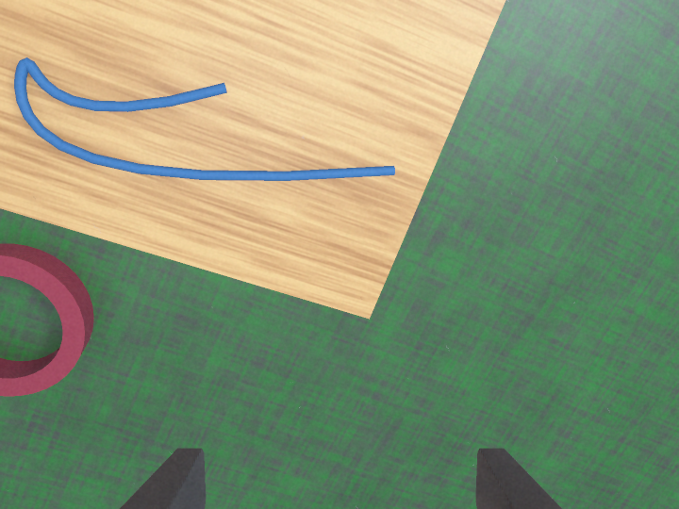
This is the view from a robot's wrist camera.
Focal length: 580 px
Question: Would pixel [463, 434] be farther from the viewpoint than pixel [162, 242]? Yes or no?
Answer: yes

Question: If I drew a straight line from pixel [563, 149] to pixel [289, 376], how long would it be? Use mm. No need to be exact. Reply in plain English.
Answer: Roughly 269 millimeters.

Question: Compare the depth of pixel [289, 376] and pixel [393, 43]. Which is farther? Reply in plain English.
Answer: Pixel [289, 376] lies farther out.

